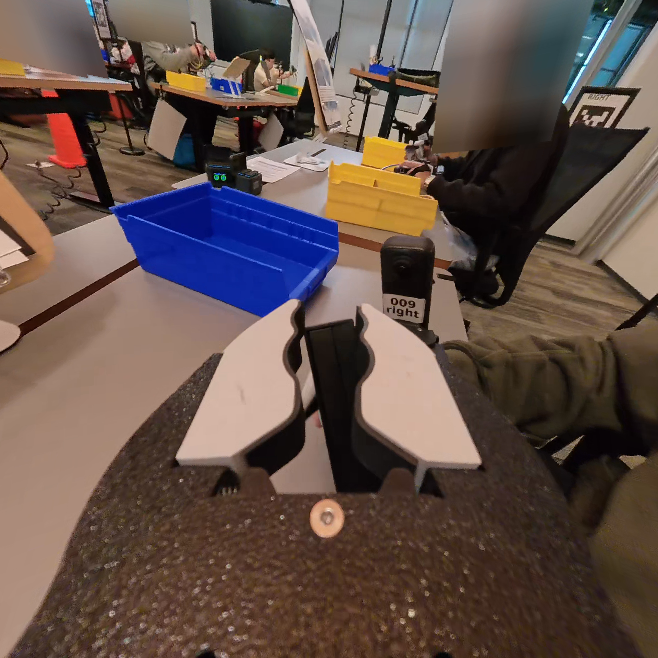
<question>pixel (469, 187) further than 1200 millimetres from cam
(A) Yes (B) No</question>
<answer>B</answer>
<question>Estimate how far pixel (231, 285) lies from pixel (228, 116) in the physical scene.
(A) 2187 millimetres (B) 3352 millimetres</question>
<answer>B</answer>
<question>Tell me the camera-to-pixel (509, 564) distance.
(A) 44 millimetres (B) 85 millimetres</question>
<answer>A</answer>
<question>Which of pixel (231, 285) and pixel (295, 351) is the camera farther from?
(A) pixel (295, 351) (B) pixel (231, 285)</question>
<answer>B</answer>
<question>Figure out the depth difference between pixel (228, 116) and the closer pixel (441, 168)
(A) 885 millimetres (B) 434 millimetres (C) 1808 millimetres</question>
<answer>C</answer>
